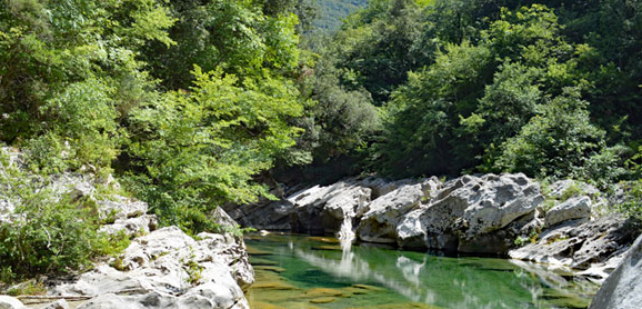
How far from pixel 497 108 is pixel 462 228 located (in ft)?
26.9

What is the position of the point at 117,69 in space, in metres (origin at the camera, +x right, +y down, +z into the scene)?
(-4.95, -2.07, 11.53)

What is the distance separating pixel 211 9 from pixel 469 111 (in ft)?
47.2

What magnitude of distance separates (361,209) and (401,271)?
10.1 meters

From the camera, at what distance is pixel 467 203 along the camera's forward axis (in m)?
17.0

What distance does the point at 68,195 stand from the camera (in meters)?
7.03

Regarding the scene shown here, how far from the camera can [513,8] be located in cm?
3348

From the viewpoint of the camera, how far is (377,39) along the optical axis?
125 ft

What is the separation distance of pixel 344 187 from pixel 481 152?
25.0 feet

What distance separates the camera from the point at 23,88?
346 inches

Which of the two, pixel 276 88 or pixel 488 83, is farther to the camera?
pixel 488 83

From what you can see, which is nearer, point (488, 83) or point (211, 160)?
point (211, 160)

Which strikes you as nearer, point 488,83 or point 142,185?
point 142,185

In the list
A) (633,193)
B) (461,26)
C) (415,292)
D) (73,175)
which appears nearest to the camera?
(73,175)

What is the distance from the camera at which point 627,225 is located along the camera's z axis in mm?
12096

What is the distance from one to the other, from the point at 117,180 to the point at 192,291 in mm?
4206

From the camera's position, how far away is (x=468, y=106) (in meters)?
24.7

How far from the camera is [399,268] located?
43.7ft

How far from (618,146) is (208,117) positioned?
613 inches

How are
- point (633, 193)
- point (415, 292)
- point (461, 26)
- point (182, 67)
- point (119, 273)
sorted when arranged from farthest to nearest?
point (461, 26) > point (182, 67) > point (633, 193) > point (415, 292) > point (119, 273)

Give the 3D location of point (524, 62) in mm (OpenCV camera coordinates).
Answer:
(10737, -4837, 25534)

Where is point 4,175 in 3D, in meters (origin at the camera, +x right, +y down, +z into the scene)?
(-4.48, 0.29, 6.71)

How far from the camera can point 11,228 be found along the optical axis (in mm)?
6152
